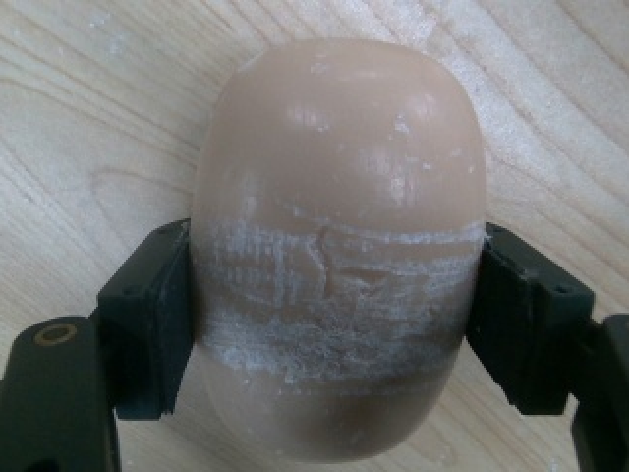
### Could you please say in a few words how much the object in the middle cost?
Sorry, I can't tell its price.

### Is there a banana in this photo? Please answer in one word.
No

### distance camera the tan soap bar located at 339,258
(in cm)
7.0 centimetres

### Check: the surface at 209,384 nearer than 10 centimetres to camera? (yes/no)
Yes

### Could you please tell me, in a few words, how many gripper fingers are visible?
Two gripper fingers

